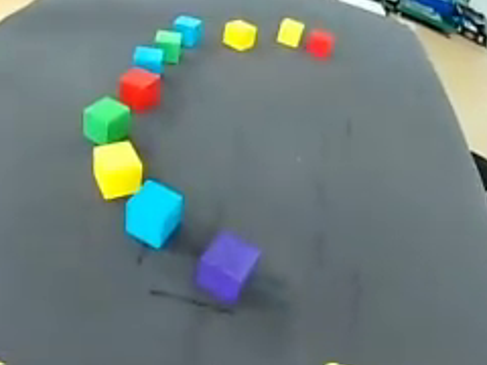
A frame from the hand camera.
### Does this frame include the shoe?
no

### At which pixel can you see a purple cube, and how far away, in centimeters? It may not be in the frame, in which case answer "missing".
<228, 264>, 26.9 centimetres

